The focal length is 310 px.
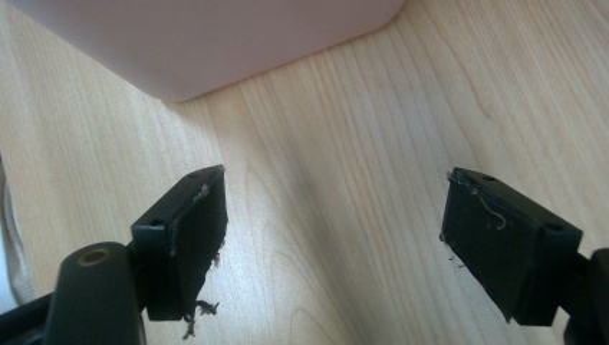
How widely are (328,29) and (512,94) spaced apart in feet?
0.344

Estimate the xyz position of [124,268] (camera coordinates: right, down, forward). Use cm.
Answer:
(-3.5, 1.9, 6.1)

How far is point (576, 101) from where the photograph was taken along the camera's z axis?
0.165 metres

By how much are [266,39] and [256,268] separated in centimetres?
11.1

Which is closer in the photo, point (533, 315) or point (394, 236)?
point (533, 315)

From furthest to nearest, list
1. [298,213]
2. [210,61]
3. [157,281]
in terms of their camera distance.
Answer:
[298,213], [210,61], [157,281]

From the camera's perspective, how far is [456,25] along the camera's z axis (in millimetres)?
172

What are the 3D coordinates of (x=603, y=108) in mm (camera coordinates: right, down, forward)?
(159, -34, 165)

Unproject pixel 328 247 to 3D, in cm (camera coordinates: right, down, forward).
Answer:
(1.2, 3.9, 16.0)

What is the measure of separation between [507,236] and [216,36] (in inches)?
4.77

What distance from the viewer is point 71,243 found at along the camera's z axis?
16.3 cm

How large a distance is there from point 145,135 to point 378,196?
12.9 centimetres

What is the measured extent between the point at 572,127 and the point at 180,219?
0.197 meters

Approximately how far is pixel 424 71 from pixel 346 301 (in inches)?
5.05

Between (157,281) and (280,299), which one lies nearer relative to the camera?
(157,281)

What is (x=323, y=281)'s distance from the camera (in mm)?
158

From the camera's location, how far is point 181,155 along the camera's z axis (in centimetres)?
16.7

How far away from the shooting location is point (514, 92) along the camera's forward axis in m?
0.167

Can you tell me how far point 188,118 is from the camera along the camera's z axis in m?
0.170

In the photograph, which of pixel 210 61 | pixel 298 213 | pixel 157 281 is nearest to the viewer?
pixel 157 281

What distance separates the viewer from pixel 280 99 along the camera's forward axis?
0.556 ft

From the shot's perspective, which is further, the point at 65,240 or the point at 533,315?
the point at 65,240

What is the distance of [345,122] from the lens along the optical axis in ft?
0.548
